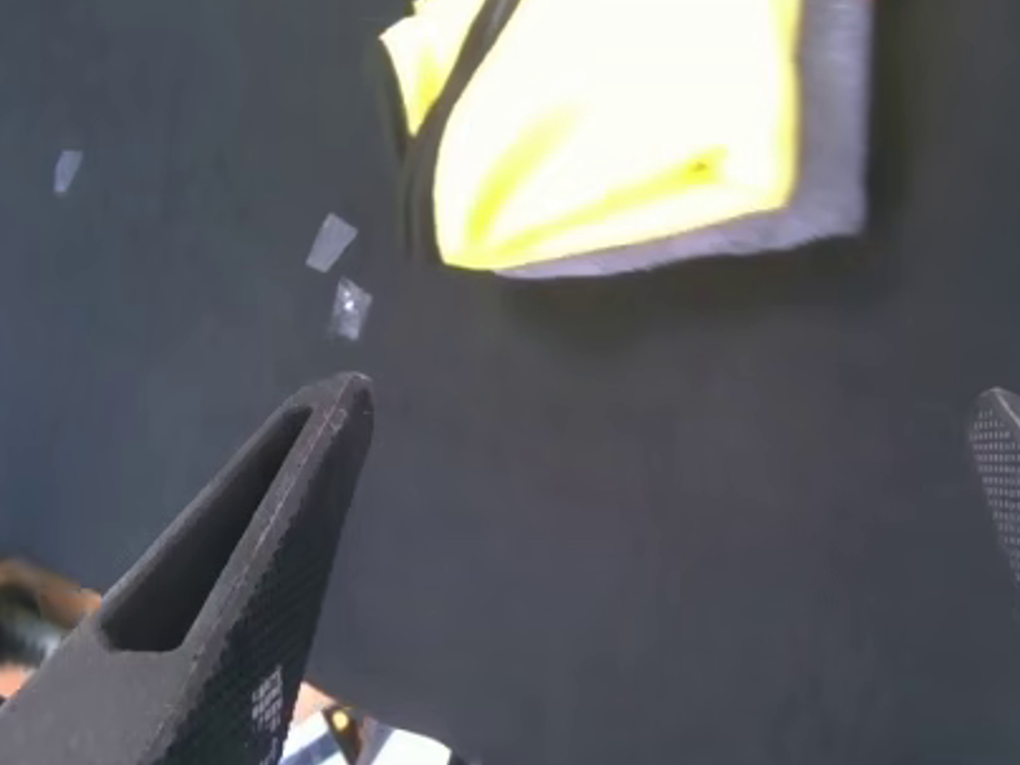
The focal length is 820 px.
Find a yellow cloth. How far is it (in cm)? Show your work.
Location: (619, 135)
Edges: (448, 126), (796, 126)
Span in the image = 796 - 448 = 348 px
Real span ≈ 12.2 cm
Distance from the camera = focal length * real span / span in the image = 820 * 12.2 / 348 = 28.7 cm
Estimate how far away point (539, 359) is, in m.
0.370
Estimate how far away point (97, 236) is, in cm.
47.4
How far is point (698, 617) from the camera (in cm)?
33.7
